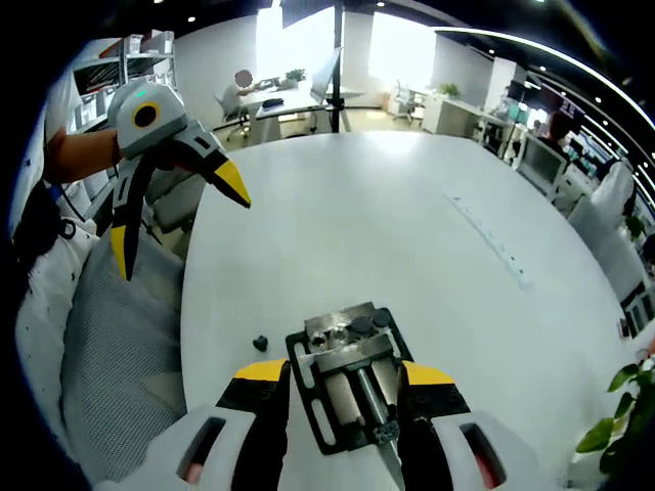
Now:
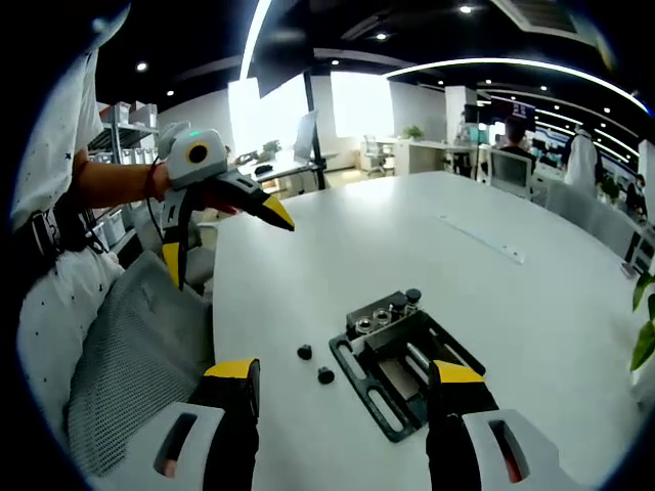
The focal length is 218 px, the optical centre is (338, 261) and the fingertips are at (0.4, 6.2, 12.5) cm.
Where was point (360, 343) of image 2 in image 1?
[310, 359]
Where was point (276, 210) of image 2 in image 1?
[231, 182]
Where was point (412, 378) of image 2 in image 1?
[356, 405]
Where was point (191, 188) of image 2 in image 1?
[147, 153]
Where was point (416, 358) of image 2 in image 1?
[366, 385]
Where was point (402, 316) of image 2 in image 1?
[363, 338]
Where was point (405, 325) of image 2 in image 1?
[362, 351]
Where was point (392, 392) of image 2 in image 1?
[331, 413]
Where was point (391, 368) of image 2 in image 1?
[336, 391]
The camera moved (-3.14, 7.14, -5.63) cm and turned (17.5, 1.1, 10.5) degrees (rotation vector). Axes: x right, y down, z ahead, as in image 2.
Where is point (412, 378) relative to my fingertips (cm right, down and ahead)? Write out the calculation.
Same point in image 1: (356, 405)
Lens distortion: too large to triangulate
Estimated depth ≈ 18.9 cm
Right of the camera ≈ 7.5 cm
Down from the camera ≈ 12.0 cm
Offset = (right, down, depth) - fingertips = (7.5, 12.0, 18.9) - (0.4, 6.2, 12.5) = (7.1, 5.8, 6.4) cm
Between the fingers? no
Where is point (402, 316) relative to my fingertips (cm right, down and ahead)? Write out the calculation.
Same point in image 1: (363, 338)
Lens distortion: small
Corrected for the turn = (363, 338) rotated by (-17.5, -1.1, -10.5) degrees = (385, 417)
Shift in y = 417 - 316 = 101 px
Pixels from centre = 417 - 261 = 156 px
Depth = (focal length * move down - pixels from centre * move ahead) / shift = (218 * 7.14 - 156 * (-5.63)) / 101 = (1556.52 - (-878.28)) / 101 = 2434.8 / 101 = 24.1 cm
Right of the camera ≈ 7.5 cm
Down from the camera ≈ 6.5 cm
Offset = (right, down, depth) - fingertips = (7.5, 6.5, 24.1) - (0.4, 6.2, 12.5) = (7.1, 0.3, 11.6) cm
Between the fingers? no
